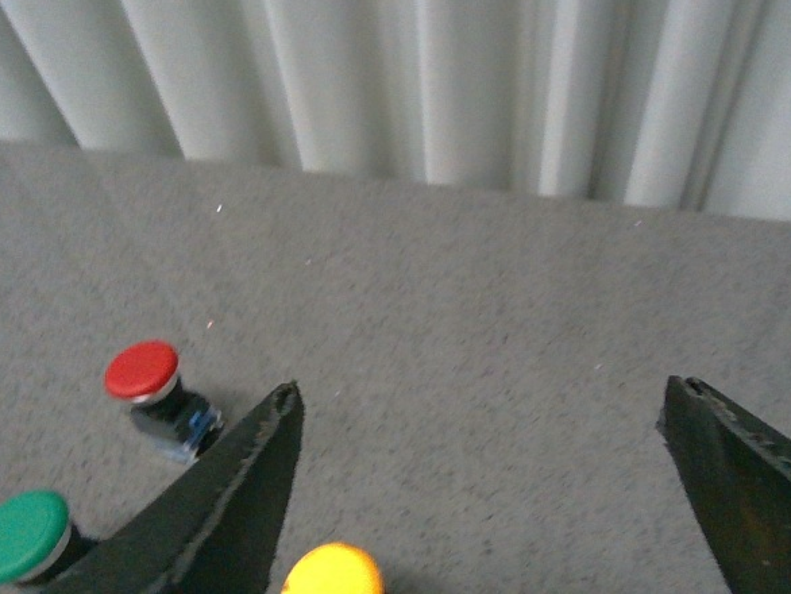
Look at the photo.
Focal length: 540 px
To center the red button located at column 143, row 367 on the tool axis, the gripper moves 15.5 cm left and 11.3 cm down.
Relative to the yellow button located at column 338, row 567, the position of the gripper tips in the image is higher.
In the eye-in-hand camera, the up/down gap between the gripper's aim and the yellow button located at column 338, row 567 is 13.0 cm down.
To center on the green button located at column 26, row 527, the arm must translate left.
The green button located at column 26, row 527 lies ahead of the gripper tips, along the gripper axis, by 6.3 cm.
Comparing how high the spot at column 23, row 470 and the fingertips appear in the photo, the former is lower.
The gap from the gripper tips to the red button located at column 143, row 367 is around 24.0 cm.
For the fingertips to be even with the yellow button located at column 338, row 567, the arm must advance 4.6 cm.
